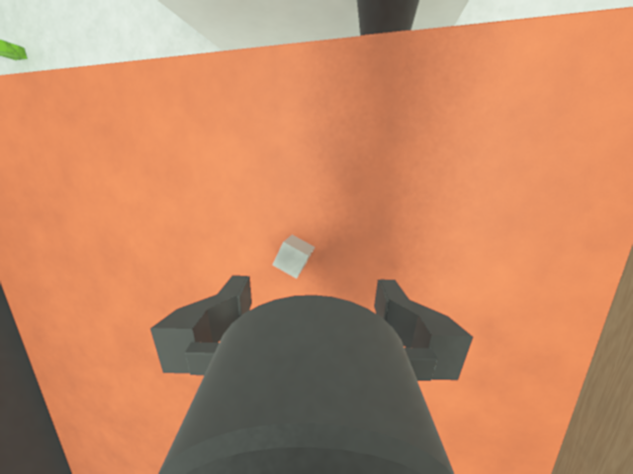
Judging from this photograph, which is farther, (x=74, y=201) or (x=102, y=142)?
(x=74, y=201)

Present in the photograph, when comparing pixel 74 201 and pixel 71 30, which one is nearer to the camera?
pixel 74 201

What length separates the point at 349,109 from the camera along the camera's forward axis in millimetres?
223

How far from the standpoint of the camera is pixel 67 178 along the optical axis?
1.020 ft

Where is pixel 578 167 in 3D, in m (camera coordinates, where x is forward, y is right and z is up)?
(0.199, 0.209, 0.056)

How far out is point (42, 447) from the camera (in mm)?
474

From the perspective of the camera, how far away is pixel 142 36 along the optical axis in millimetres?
1064

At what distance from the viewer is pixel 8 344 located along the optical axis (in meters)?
0.421

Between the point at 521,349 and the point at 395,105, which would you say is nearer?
the point at 395,105

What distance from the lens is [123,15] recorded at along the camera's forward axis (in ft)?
3.473

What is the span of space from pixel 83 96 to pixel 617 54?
48.2cm

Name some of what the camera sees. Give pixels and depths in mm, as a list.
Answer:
- cube [293,256]: 242 mm

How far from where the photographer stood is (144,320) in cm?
34.8

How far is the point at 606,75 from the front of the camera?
0.181m

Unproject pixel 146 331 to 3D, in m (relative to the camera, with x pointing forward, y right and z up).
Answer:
(0.353, -0.240, -0.133)

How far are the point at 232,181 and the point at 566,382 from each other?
392 mm

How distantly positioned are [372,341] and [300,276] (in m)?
0.212

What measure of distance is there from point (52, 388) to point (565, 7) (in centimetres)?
160.4
